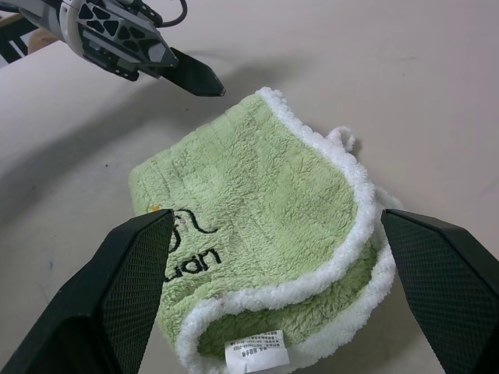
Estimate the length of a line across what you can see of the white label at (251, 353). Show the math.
Real span: about 2.5 cm
Edge pixels: (225, 360), (284, 346)
Apparent span = sqrt((284 - 225)^2 + (360 - 346)^2) = 61 px
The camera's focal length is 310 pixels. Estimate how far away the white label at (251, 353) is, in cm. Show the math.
Depth = focal length * real span / apparent span = 310 * 2.5 / 61 = 12.7 cm
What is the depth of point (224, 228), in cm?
17.0
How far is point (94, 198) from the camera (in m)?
0.26
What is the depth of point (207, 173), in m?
0.20
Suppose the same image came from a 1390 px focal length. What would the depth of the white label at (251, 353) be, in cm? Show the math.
Depth = focal length * real span / apparent span = 1390 * 2.5 / 61 = 57.0 cm
